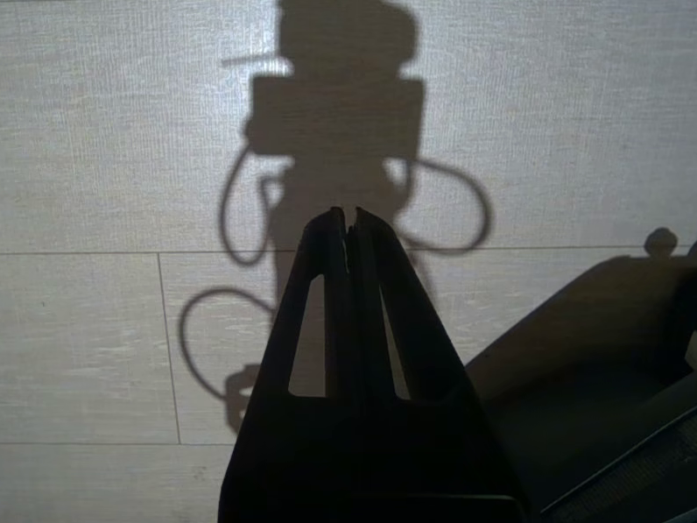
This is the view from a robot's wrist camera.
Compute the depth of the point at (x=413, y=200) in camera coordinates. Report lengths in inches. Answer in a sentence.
The point at (x=413, y=200) has a depth from the camera of 18.2 in.
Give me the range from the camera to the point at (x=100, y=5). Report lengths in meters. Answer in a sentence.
The point at (x=100, y=5) appears at a camera distance of 0.393 m.
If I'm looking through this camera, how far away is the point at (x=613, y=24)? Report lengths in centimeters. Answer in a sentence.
The distance from the camera to the point at (x=613, y=24) is 42.5 cm.
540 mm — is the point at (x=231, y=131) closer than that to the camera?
Yes.
